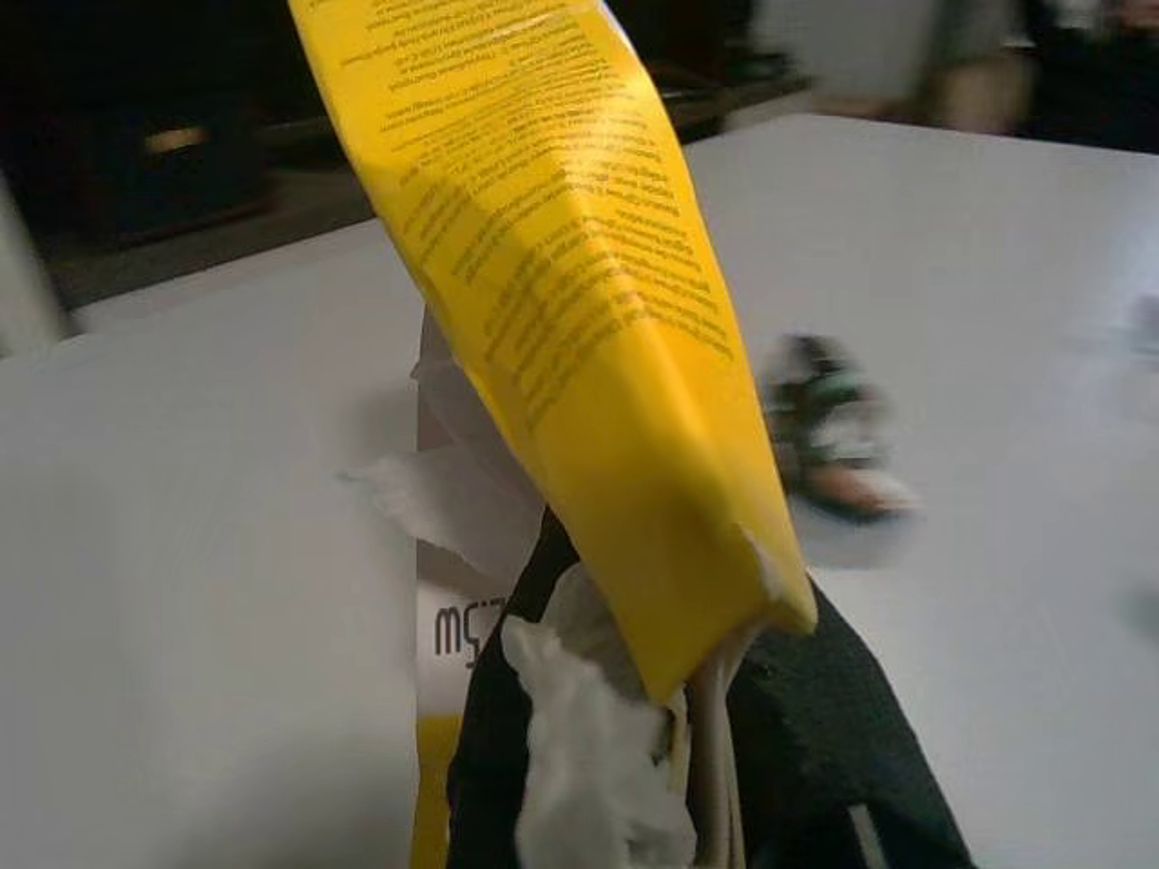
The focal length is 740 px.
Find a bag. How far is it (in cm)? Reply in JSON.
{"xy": [562, 310], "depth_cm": 7.1}
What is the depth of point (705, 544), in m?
0.061
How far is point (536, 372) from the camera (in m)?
0.070
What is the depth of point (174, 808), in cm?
19.2
